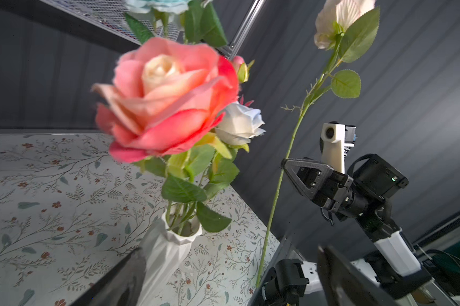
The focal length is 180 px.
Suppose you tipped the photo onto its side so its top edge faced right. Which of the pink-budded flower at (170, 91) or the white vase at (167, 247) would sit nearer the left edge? the white vase
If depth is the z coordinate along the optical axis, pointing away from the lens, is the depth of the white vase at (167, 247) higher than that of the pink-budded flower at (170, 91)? yes
